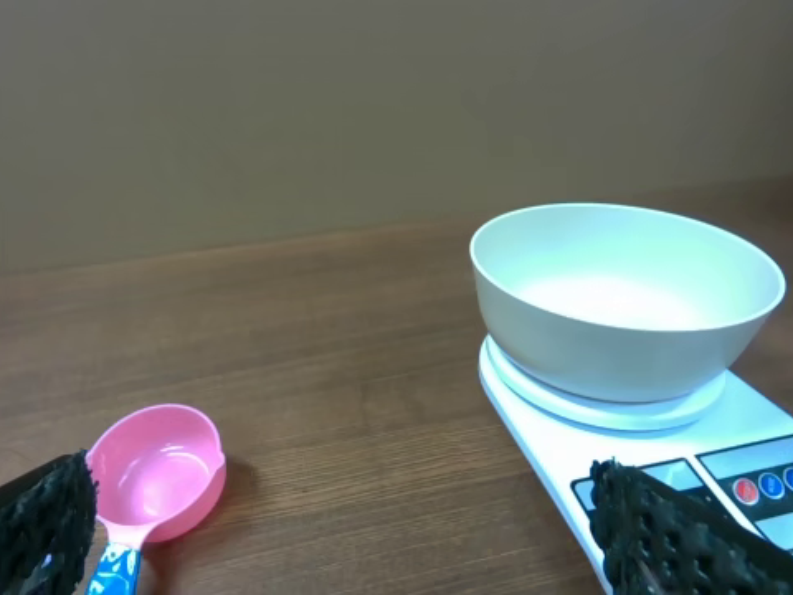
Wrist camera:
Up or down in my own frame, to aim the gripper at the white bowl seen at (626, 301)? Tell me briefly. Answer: The gripper should go down.
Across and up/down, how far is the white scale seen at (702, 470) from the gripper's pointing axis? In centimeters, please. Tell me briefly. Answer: Move 18.1cm to the right and 12.9cm down.
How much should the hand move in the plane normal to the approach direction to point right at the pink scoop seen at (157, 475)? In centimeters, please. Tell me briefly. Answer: The gripper should go 11.5cm to the left and 15.6cm down.
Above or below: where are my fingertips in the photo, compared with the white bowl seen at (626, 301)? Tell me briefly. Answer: The fingertips appear below the white bowl seen at (626, 301) in the photo.
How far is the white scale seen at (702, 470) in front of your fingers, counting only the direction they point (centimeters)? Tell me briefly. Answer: I'd say 13.9cm.
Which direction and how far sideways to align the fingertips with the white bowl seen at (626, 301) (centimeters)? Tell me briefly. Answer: My estimate is 19.0cm to the right.
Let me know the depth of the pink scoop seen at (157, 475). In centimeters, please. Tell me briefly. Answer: About 31.0cm.
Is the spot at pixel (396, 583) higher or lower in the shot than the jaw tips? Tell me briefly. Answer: In the shot, the spot at pixel (396, 583) appears lower than the jaw tips.
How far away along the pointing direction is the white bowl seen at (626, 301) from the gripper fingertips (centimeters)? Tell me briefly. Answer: Around 26.6cm to go.
